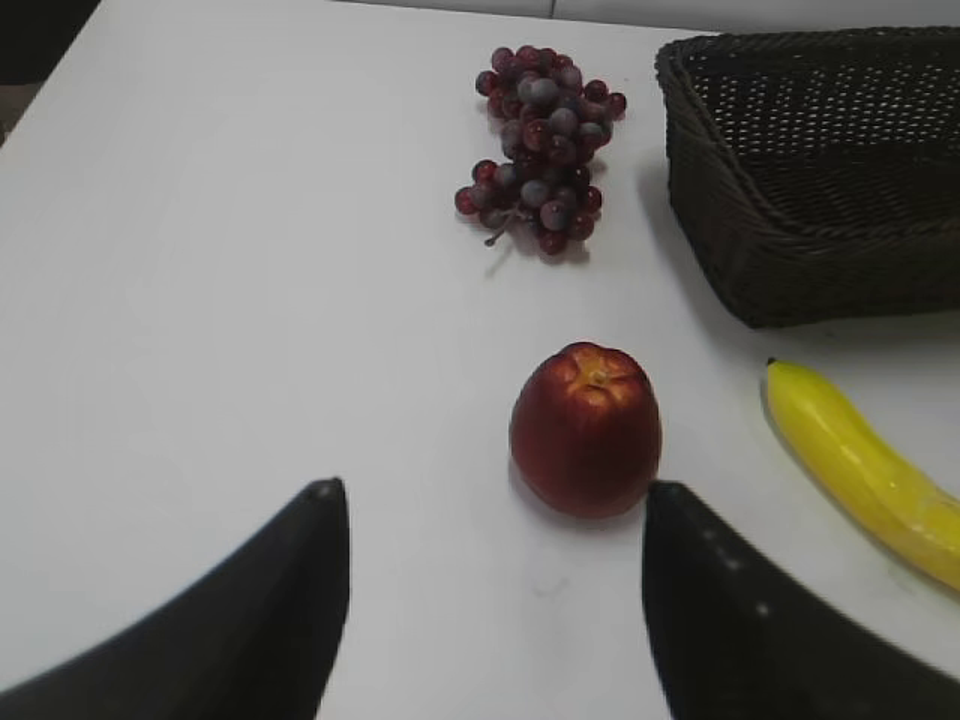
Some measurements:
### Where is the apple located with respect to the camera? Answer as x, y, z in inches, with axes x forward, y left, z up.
(12.2, -1.7, -1.5)

